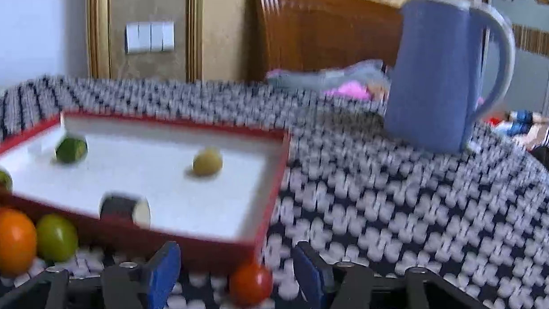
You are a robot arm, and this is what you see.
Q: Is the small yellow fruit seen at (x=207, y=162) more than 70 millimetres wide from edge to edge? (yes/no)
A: no
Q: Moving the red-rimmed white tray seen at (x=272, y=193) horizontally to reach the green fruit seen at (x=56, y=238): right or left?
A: left
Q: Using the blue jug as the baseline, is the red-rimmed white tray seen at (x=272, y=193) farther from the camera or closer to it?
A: closer
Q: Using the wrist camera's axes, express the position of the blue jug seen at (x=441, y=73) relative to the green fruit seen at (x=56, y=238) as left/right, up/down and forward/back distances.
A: right by 414 millimetres, then up by 183 millimetres, then forward by 191 millimetres
